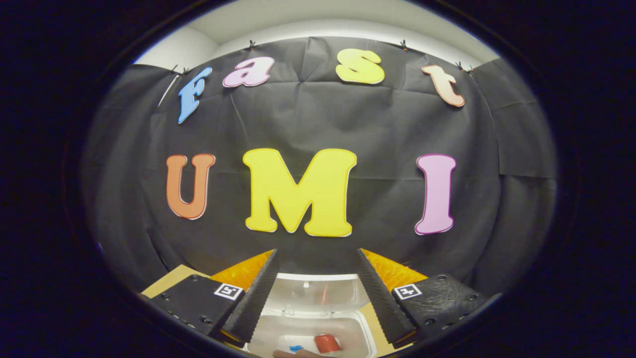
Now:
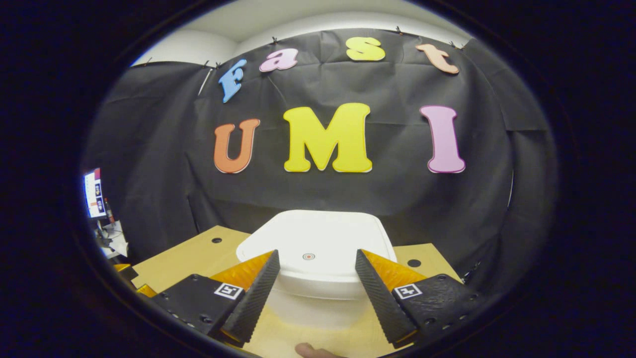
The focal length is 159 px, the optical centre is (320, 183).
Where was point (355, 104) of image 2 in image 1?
[338, 151]
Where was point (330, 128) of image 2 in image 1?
[302, 183]
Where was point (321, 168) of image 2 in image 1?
[290, 230]
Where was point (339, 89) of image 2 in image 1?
[318, 123]
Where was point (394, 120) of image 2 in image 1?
[383, 173]
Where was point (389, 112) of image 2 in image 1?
[378, 161]
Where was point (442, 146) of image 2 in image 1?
[434, 205]
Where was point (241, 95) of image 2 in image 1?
[198, 116]
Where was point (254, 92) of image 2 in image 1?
[211, 114]
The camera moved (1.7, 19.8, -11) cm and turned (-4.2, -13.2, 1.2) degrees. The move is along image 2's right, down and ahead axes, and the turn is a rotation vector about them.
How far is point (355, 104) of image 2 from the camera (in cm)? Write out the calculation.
Match in image 1: (338, 151)
Lens distortion: too large to triangulate
Depth: about 53.7 cm
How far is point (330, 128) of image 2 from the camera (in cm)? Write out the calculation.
Match in image 1: (302, 183)
Lens distortion: too large to triangulate
Depth: about 57.2 cm
